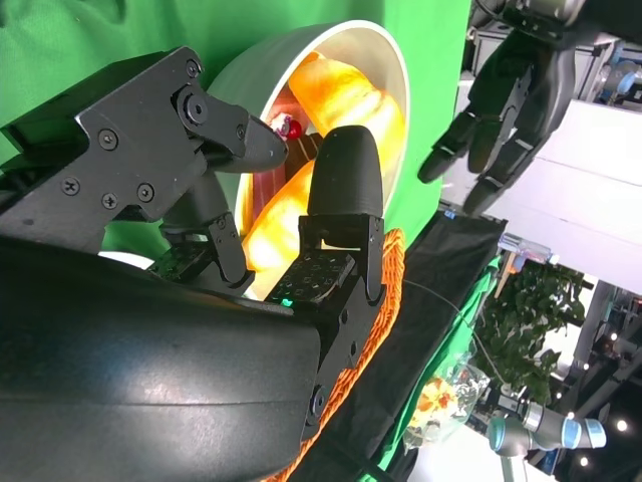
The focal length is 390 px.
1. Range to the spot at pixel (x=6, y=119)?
17.6 cm.
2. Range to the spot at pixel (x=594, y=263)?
257.2 cm.
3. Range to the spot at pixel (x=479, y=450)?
181.8 cm.
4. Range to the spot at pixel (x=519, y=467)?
136.1 cm.
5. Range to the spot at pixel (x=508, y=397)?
111.1 cm.
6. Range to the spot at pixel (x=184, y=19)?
22.9 cm.
